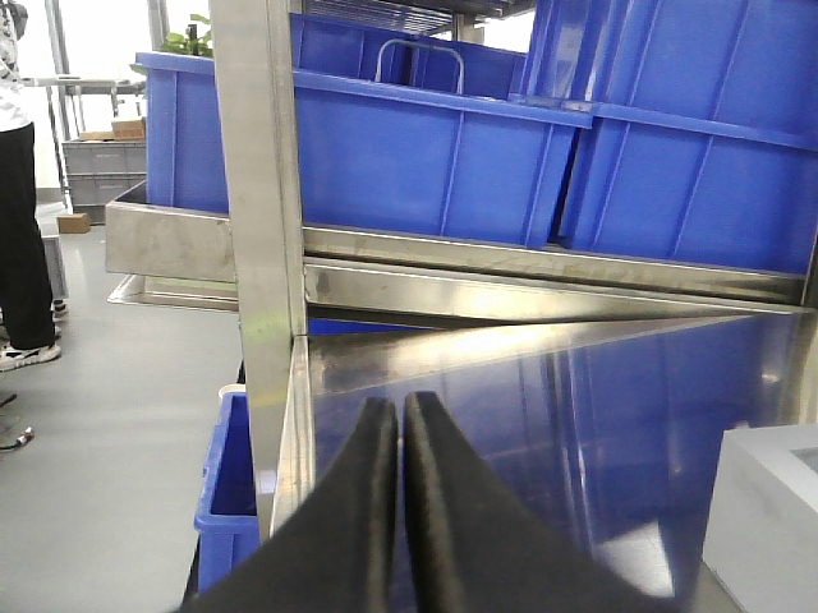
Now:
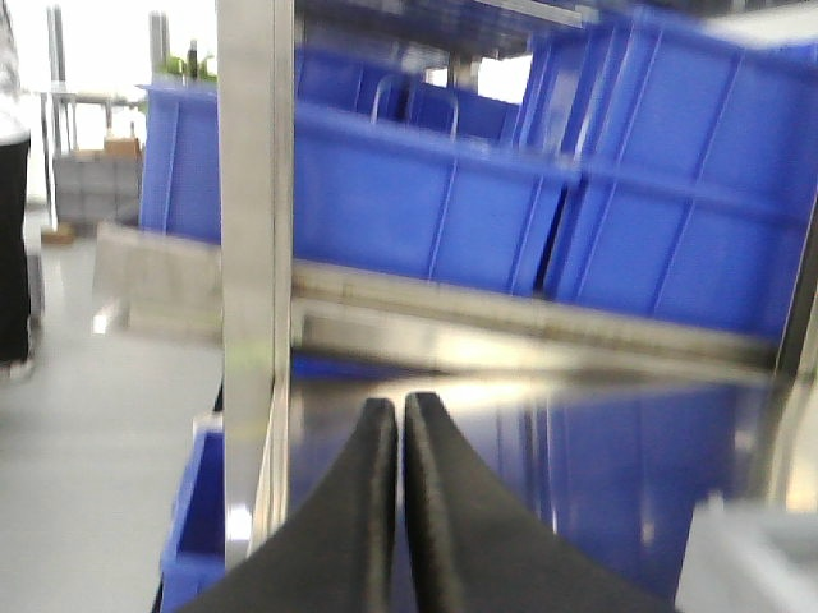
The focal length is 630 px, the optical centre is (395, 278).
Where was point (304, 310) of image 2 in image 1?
[318, 272]
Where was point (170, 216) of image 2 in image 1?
[177, 186]
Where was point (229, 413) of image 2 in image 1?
[251, 378]
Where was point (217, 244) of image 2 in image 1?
[226, 211]
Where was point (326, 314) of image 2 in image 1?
[340, 276]
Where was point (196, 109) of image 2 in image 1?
[194, 74]
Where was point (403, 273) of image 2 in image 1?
[415, 230]
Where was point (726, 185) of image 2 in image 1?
[744, 117]
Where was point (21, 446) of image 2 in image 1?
[55, 429]
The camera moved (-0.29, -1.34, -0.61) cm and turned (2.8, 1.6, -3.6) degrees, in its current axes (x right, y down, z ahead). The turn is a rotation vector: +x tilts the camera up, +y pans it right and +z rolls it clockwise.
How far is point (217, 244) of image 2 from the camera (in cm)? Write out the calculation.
Same point in image 1: (226, 211)
Lens distortion: small
With the camera's turn undone = (226, 211) rotated by (-2.8, -1.6, 3.6) degrees = (211, 231)
Parallax in y = 231 − 244 = -13 px
Pixels from centre = 231 − 278 = -47 px
Depth = (focal length × move down − pixels from centre × move ahead) ÷ parallax = (630 × (-1.34) − (-47) × (-0.61)) ÷ (-13) = (-844.2 − 28.67) ÷ (-13) = -872.87 ÷ (-13) = 67.1 cm
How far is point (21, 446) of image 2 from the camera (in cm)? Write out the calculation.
Same point in image 1: (55, 429)
Lens distortion: small
With the camera's turn undone = (55, 429) rotated by (-2.8, -1.6, 3.6) degrees = (17, 442)
Parallax in x = 17 − 21 = -4 px, too small to triangulate
Depth ≈ 178.9 cm
